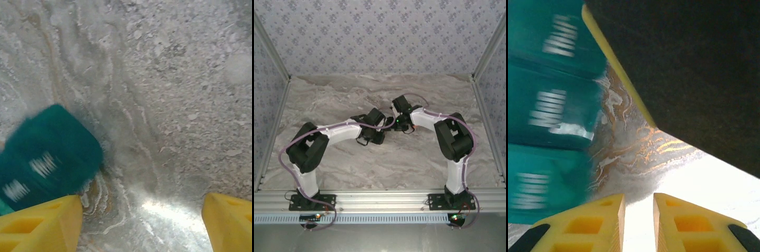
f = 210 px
(1) Self-check: in my camera frame, up or down to aim at the box at column 42, row 158? Reply in plain English.
Solution: To face the box at column 42, row 158 head-on, the arm should shift in its camera frame up.
(2) Distance from the jaw tips to the box at column 42, row 158 along the approach axis? Reply in plain English.
Solution: The approach-axis offset between the TCP and the box at column 42, row 158 is 1.1 cm.
(3) Which direction, left or right, aligns the end effector with the box at column 42, row 158? Reply in plain English.
Solution: To line up with the box at column 42, row 158, the gripper must shift left.
